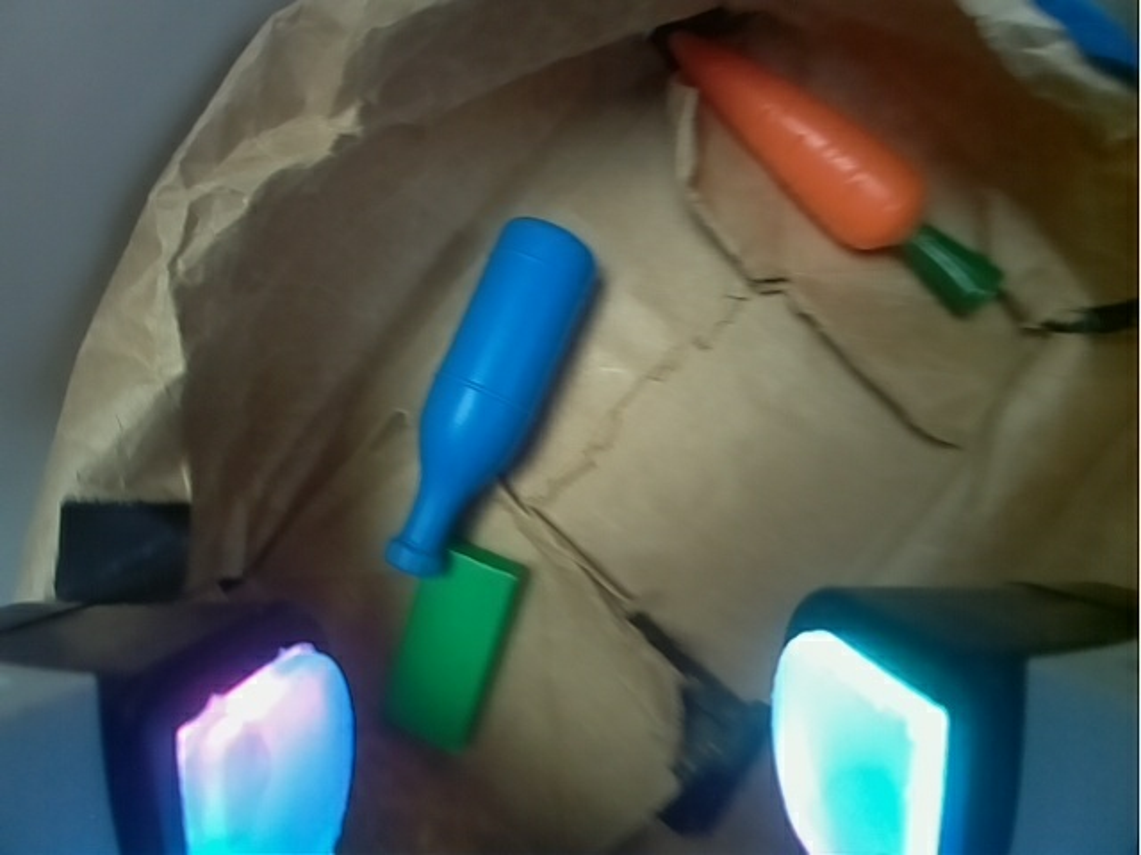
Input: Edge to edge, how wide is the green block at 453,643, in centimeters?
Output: 3.3
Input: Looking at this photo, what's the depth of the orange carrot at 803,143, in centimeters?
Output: 17.5
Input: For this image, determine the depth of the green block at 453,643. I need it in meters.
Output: 0.185
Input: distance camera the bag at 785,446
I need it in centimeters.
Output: 18.9
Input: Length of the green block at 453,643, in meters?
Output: 0.065
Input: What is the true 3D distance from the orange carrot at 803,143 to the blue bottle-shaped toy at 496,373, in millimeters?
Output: 118
